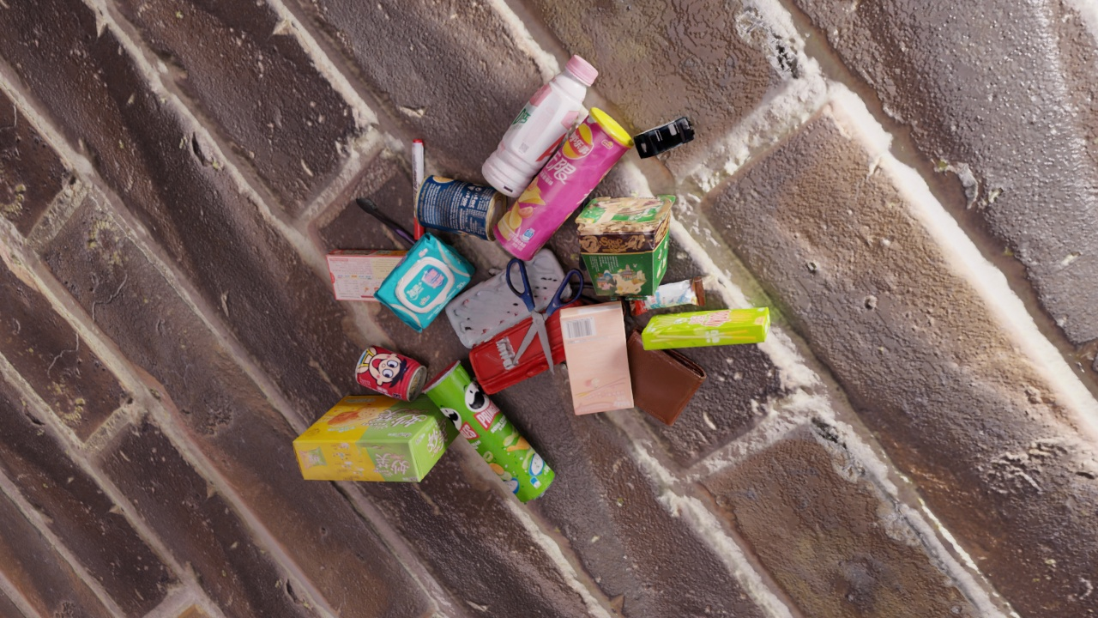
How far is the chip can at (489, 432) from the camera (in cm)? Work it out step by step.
Edge pixels: (439, 374), (544, 492)
True size parallel to the image plane ≈ 23.9 cm
Size in pixels = sqrt((544 - 439)^2 + (492 - 374)^2) = 158 px
Focal length ≈ 790 px
Depth = focal length * true size / size in pixels = 790 * 23.9 / 158 = 119.5 cm
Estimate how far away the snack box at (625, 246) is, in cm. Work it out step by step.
Edge pixels: (625, 197), (625, 296)
True size parallel to the image plane ≈ 13.0 cm
Size in pixels = 296 - 197 = 99 px
Depth = focal length * true size / size in pixels = 790 * 13.0 / 99 = 103.7 cm
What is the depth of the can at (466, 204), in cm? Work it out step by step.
Edge pixels: (417, 194), (505, 212)
True size parallel to the image plane ≈ 12.6 cm
Size in pixels = sqrt((505 - 417)^2 + (212 - 194)^2) = 90 px
Depth = focal length * true size / size in pixels = 790 * 12.6 / 90 = 110.6 cm
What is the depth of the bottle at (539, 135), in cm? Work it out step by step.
Edge pixels: (589, 63), (493, 188)
True size parallel to the image plane ≈ 20.6 cm
Size in pixels = sqrt((589 - 493)^2 + (188 - 63)^2) = 158 px
Depth = focal length * true size / size in pixels = 790 * 20.6 / 158 = 103.0 cm
